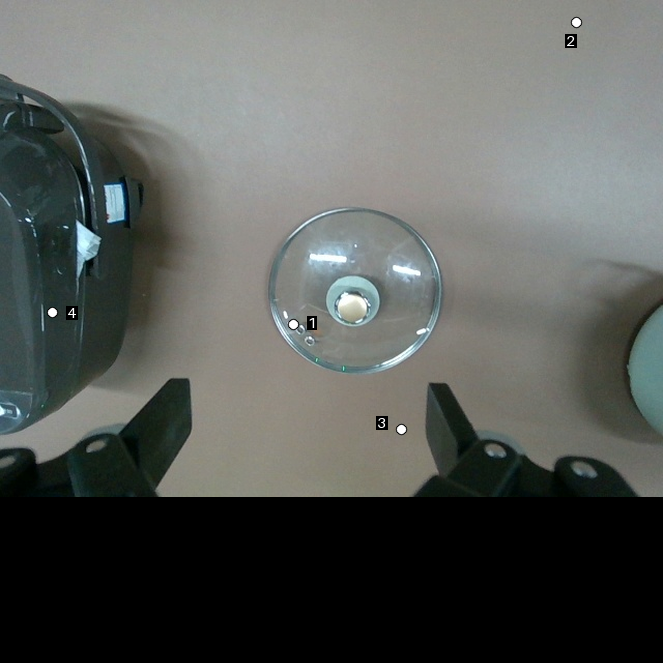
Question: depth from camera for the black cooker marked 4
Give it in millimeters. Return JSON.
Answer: {"estimate_mm": 401}

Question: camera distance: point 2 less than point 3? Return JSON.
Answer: {"estimate": true}

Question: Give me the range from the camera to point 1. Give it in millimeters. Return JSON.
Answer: {"estimate_mm": 581}

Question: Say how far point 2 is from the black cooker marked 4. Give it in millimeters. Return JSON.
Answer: {"estimate_mm": 675}

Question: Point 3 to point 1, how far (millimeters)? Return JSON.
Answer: {"estimate_mm": 230}

